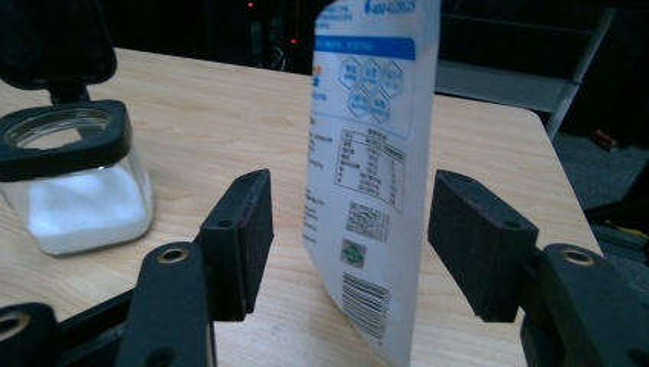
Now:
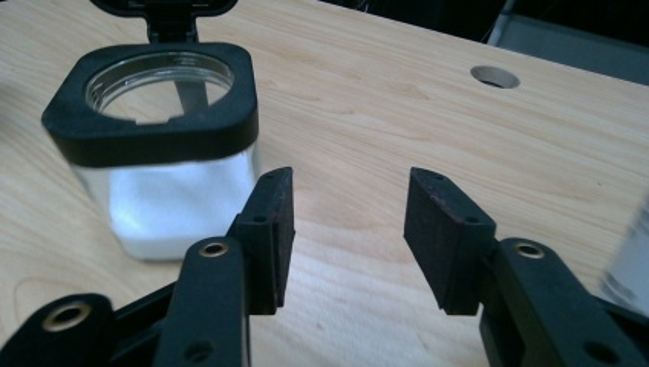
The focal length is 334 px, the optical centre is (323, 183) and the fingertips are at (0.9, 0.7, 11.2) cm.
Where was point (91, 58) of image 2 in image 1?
[7, 118]
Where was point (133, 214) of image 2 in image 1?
[45, 217]
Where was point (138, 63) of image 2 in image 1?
[43, 118]
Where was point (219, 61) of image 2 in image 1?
[102, 111]
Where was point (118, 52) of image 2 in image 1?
[28, 113]
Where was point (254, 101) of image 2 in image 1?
[122, 129]
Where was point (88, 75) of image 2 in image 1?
[4, 128]
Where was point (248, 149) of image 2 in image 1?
[122, 159]
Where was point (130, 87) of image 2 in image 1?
[39, 135]
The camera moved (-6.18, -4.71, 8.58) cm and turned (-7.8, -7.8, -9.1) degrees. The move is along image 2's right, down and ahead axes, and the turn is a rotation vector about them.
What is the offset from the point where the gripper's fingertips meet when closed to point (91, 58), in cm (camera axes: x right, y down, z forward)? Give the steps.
Same point in image 1: (7, 118)
Lens distortion: small
With the camera's turn undone = (7, 118) rotated by (7.8, 7.8, 9.1) degrees = (89, 36)
Disparity in y = 36 − 58 = -22 px
Pixels from centre = 36 − 183 = -147 px
Depth = (focal length × move down − pixels from centre × move ahead) / disparity = (334 × (-4.71) − (-147) × 8.58) / (-22) = (-1573.14 − (-1261.26)) / (-22) = -311.88 / (-22) = 14.2 cm
Right of the camera = (x − centre x) × depth / focal length = (91 − 323) × 14.2 / 334 = -9.9 cm
Down from the camera = (y − centre y) × depth / focal length = (58 − 183) × 14.2 / 334 = -5.3 cm
From the fingertips = (right, down, depth) − fingertips = (-9.9, -5.3, 14.2) − (0.9, 0.7, 11.2) = (-10.8, -6.0, 3.0) cm
Would closing now pinch that exact spot? no
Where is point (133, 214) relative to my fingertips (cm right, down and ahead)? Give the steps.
Same point in image 1: (45, 217)
Lens distortion: small
With the camera's turn undone = (45, 217) rotated by (7.8, 7.8, 9.1) degrees = (115, 134)
Disparity in y = 134 − 214 = -80 px
Pixels from centre = 134 − 183 = -49 px
Depth = (focal length × move down − pixels from centre × move ahead) / disparity = (334 × (-4.71) − (-49) × 8.58) / (-80) = (-1573.14 − (-420.42)) / (-80) = -1152.72 / (-80) = 14.4 cm
Right of the camera = (x − centre x) × depth / focal length = (133 − 323) × 14.4 / 334 = -8.2 cm
Down from the camera = (y − centre y) × depth / focal length = (214 − 183) × 14.4 / 334 = 1.3 cm
From the fingertips = (right, down, depth) − fingertips = (-8.2, 1.3, 14.4) − (0.9, 0.7, 11.2) = (-9.1, 0.6, 3.2) cm
Would closing now pinch that exact spot? no
